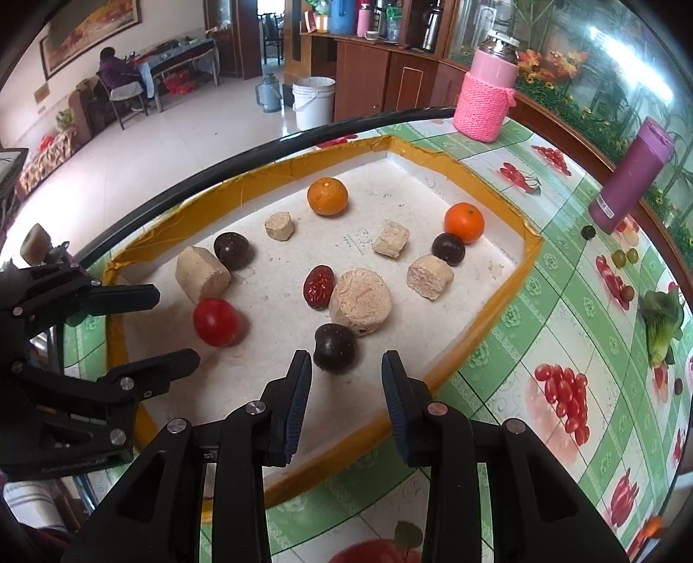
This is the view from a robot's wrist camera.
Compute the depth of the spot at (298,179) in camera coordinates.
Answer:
21.9 centimeters
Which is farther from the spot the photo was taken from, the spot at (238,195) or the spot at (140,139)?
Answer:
the spot at (140,139)
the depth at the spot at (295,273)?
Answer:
18.7 centimeters
